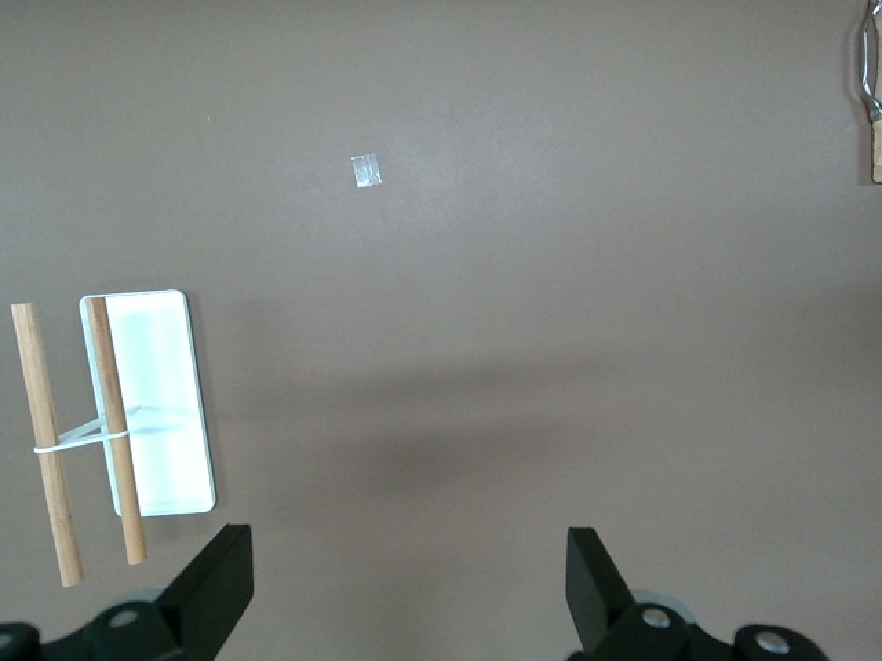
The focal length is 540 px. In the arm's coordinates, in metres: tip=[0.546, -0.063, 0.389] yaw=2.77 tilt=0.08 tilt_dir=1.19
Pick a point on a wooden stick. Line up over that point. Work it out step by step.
Wooden stick: pixel (29, 336)
Where the gripper would land: (435, 331)
Gap right in the image: about -0.315 m
Gap up in the image: about 0.025 m
Image right, in the arm's axes = (cos(yaw), sin(yaw)) = (cos(2.77), sin(2.77)) = (-0.932, 0.363)
Image up, in the arm's axes = (-sin(yaw), cos(yaw)) = (-0.363, -0.932)
Move = gap right * image right + gap up * image up = -0.315 * (-0.932, 0.363) + 0.025 * (-0.363, -0.932) = (0.285, -0.138) m
Target = tip + move = (0.546, -0.063) + (0.285, -0.138) = (0.831, -0.201) m
Length of the move = sqrt(0.285^2 + (-0.138)^2) = 0.317 m
Lined up before the move (within 0.02 m)? 0.317 >= 0.02, so no
